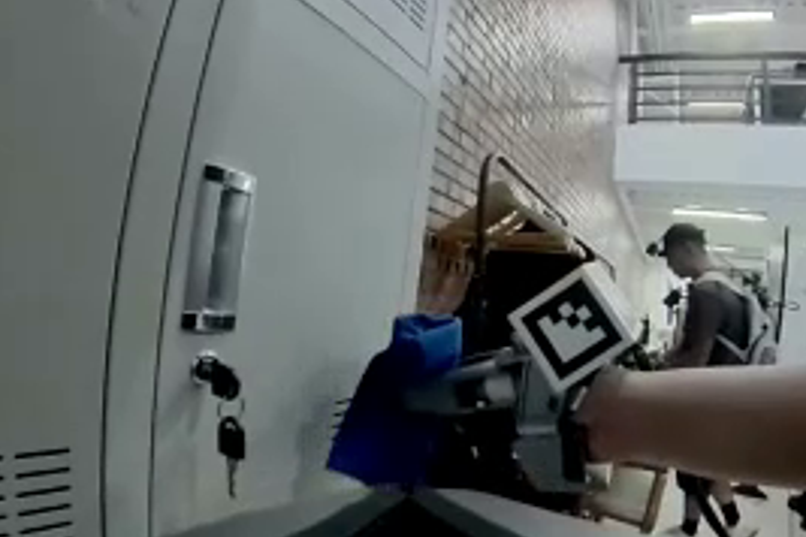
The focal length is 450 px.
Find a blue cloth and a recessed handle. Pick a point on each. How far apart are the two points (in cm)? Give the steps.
Blue cloth: at (384, 448), depth ~ 36.5 cm
Recessed handle: at (224, 194), depth ~ 28.0 cm
Offset across the image ~ 22.0 cm
Depth offset = 36.5 - 28.0 = 8.5 cm
Total distance = sqrt(offset across the image**2 + depth offset**2) = sqrt(22.0**2 + 8.5**2) = 23.6 cm
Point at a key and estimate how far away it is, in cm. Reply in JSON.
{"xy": [230, 435], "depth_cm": 28.7}
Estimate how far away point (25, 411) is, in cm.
18.3
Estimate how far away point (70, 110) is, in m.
0.19
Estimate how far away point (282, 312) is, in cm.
33.1
